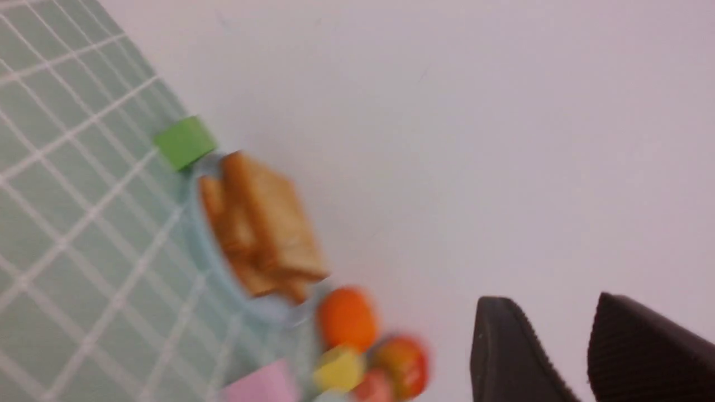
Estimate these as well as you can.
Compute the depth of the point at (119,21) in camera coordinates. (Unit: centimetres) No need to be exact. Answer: ~50 centimetres.
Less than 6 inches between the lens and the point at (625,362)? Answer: Yes.
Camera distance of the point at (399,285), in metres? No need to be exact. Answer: ~0.63 metres.
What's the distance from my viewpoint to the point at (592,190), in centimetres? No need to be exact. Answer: ~58 centimetres.
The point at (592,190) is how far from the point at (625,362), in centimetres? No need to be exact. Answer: ~52 centimetres.
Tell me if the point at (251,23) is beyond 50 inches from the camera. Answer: No.
